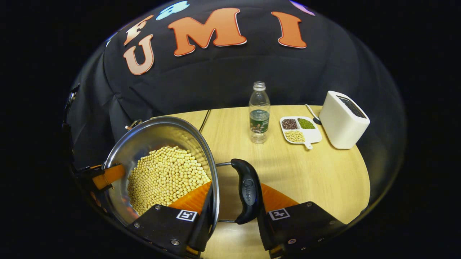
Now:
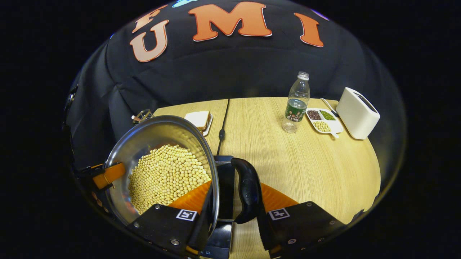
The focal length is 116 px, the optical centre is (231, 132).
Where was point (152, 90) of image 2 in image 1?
[146, 100]
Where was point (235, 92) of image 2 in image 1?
[217, 102]
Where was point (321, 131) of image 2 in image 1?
[292, 141]
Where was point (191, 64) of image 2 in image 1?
[176, 77]
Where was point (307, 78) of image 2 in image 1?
[262, 88]
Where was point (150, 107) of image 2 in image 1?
[146, 115]
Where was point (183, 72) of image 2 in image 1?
[170, 85]
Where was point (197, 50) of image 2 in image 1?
[179, 64]
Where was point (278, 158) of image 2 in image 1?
hidden
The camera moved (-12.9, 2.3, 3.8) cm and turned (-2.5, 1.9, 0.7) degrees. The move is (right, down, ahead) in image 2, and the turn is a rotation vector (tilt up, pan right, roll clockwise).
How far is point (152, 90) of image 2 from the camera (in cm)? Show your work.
Same point in image 1: (146, 100)
Lens distortion: too large to triangulate
Estimated depth ≈ 57.5 cm
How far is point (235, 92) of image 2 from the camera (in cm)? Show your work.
Same point in image 1: (217, 102)
Lens distortion: too large to triangulate
Estimated depth ≈ 59.9 cm
